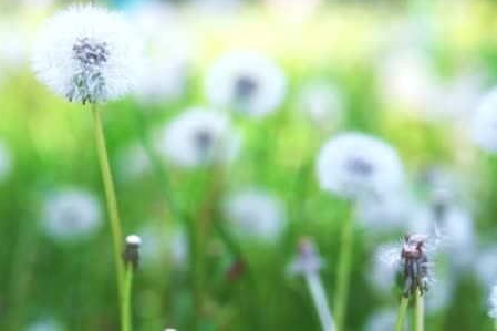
Q1. How about the dandelion seed seen at (x=87, y=54), does it exceed 0.11 m across?
A1. No

Q2. For a two-finger grasp, how wide is the green stem seen at (x=111, y=199) in metres?
A2. 0.004 m

Q3. depth from camera for the dandelion seed seen at (x=87, y=54)
In metres, please.
A3. 0.493 m

Q4. How far does the green stem seen at (x=111, y=199) lie from the point of view of this shot in metres?
A4. 0.481 m

